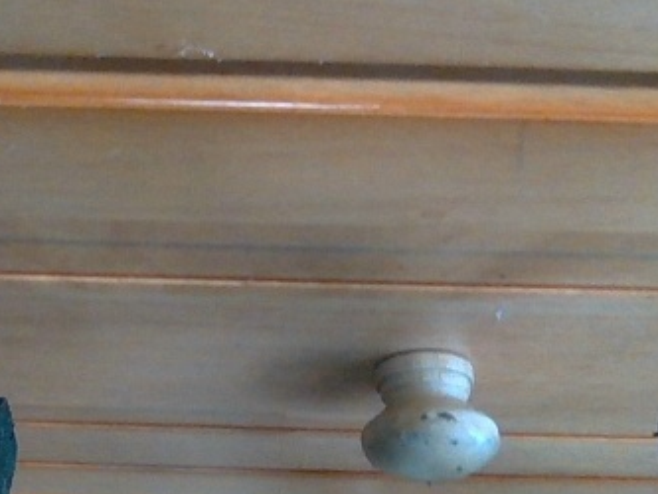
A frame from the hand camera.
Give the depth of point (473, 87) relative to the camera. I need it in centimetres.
9.6 cm

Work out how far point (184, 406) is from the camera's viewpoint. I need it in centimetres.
17.3 cm

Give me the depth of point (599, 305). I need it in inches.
5.3 in

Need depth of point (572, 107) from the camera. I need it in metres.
0.098 m

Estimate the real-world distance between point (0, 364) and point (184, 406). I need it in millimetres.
41 mm

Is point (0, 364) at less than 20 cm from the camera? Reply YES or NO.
YES

